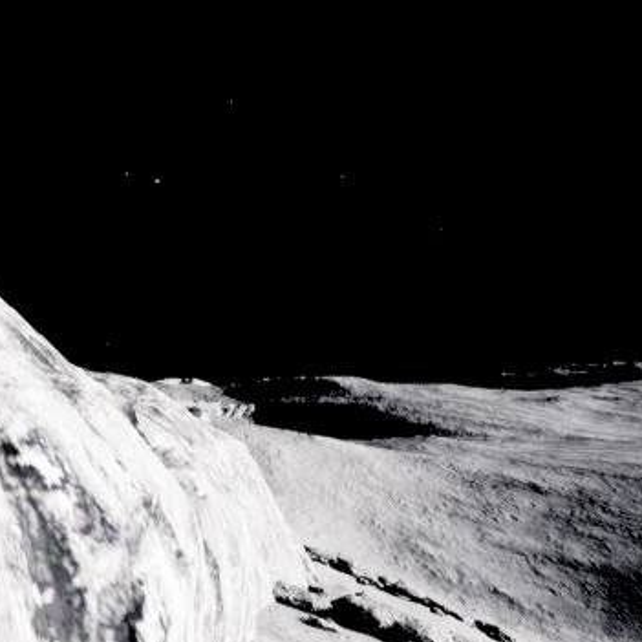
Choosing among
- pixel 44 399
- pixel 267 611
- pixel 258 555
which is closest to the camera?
pixel 44 399

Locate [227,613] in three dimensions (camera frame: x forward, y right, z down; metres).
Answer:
(5.77, -0.94, 2.78)

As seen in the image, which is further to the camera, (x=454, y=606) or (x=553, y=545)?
(x=553, y=545)

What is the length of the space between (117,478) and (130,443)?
58 centimetres

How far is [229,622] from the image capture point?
605 centimetres

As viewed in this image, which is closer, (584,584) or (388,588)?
(388,588)

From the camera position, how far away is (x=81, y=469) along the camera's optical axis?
361 cm

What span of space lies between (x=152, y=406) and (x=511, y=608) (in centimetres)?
5809

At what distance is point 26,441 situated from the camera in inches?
132

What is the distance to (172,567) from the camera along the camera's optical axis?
396 centimetres

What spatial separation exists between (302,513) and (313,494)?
716cm

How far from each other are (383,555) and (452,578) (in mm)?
6872

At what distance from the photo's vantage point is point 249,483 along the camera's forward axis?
12.9 metres

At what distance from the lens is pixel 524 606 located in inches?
2347

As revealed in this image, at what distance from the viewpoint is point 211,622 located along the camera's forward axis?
16.3ft

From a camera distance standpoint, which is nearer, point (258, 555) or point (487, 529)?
point (258, 555)

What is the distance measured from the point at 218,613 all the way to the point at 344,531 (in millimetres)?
64015

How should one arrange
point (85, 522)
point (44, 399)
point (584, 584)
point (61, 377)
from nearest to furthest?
point (85, 522) < point (44, 399) < point (61, 377) < point (584, 584)

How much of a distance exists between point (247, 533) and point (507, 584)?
63598 mm

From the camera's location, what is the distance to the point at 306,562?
16.5 meters

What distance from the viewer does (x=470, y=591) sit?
6031 cm

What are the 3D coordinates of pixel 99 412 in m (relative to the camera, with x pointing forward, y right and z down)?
(4.37, -1.72, 0.69)

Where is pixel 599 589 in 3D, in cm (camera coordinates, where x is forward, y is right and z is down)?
(6440, 2686, 2635)
